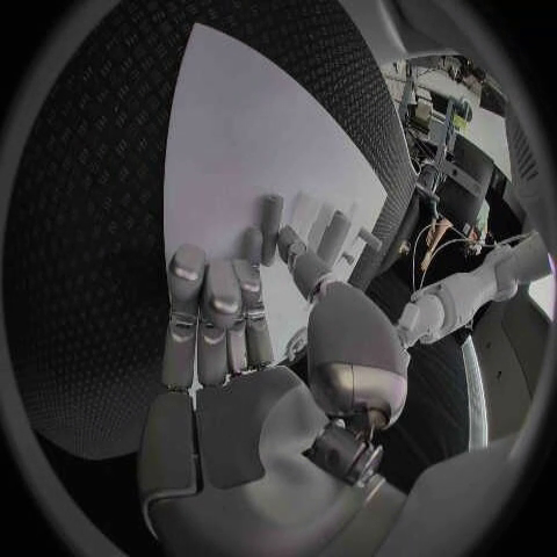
Of the surface at column 209, row 364 and the small grey peg @ column 270, row 215, which has the smaller depth? Answer in a sentence.
Of the surface at column 209, row 364 and the small grey peg @ column 270, row 215, the lower depth value goes to the surface at column 209, row 364.
Estimate the distance between the camera and the surface at column 270, row 392. Answer in a sentence.
The surface at column 270, row 392 is at a depth of 6.6 centimeters.
How do the surface at column 233, row 152 and the surface at column 157, row 344 compare, which is closer to the camera? Answer in a sentence.
In the comparison between the surface at column 233, row 152 and the surface at column 157, row 344, the closer to the camera is the surface at column 233, row 152.
Based on this photo, what's the distance between the surface at column 218, row 107 and the small grey peg @ column 270, row 215? Answer in a sentence.
Between the surface at column 218, row 107 and the small grey peg @ column 270, row 215, the distance is 7.1 centimeters.
